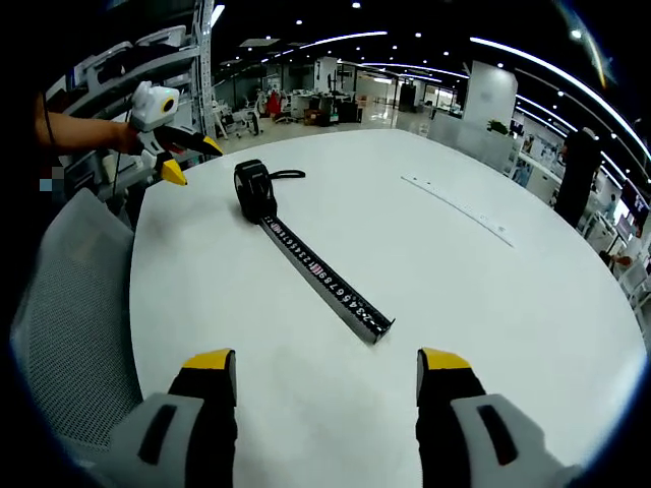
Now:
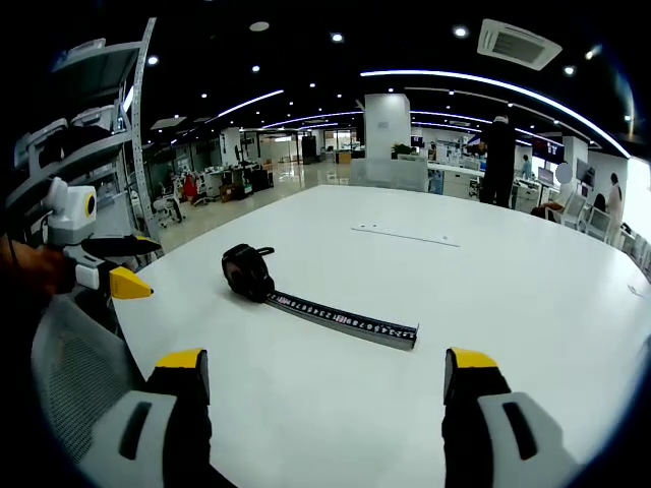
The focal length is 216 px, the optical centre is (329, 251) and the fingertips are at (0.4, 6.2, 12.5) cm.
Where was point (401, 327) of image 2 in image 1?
[374, 311]
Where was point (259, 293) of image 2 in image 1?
[255, 212]
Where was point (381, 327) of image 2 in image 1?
[352, 300]
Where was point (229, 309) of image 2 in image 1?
[225, 220]
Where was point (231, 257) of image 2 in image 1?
[239, 170]
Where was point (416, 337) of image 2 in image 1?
[385, 331]
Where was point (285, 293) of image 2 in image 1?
[281, 221]
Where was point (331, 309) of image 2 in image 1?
[312, 254]
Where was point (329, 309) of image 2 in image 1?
[311, 253]
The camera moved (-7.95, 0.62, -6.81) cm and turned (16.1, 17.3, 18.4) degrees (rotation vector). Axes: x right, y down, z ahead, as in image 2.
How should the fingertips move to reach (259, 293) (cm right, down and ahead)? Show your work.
In image 1: (255, 212)
Lens distortion: small
Without the rotation = (255, 212) rotated by (-16.1, -17.3, -18.4) degrees = (171, 313)
Disparity in x = 171 - 259 = -88 px
Pixels from centre = 171 - 329 = -158 px
Depth = (focal length * move right - pixels from centre * move ahead) / disparity = (216 * (-7.95) - (-158) * (-6.81)) / (-88) = (-1717.2 - 1075.98) / (-88) = -2793.18 / (-88) = 31.7 cm
Right of the camera ≈ -10.8 cm
Down from the camera ≈ 6.5 cm
From the fingertips = (right, down, depth) - fingertips = (-10.8, 6.5, 31.7) - (0.4, 6.2, 12.5) = (-11.2, 0.3, 19.2) cm
Would the fingertips close on that exact spot? no
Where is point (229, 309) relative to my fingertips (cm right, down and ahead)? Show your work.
In image 1: (225, 220)
Lens distortion: small
Without the rotation = (225, 220) rotated by (-16.1, -17.3, -18.4) degrees = (129, 337)
Disparity in x = 129 - 229 = -100 px
Pixels from centre = 129 - 329 = -200 px
Depth = (focal length * move right - pixels from centre * move ahead) / disparity = (216 * (-7.95) - (-200) * (-6.81)) / (-100) = (-1717.2 - 1362) / (-100) = -3079.2 / (-100) = 30.8 cm
Right of the camera ≈ -15.9 cm
Down from the camera ≈ 9.3 cm
From the fingertips = (right, down, depth) - fingertips = (-15.9, 9.3, 30.8) - (0.4, 6.2, 12.5) = (-16.3, 3.1, 18.3) cm
Would the fingertips close on that exact spot? no
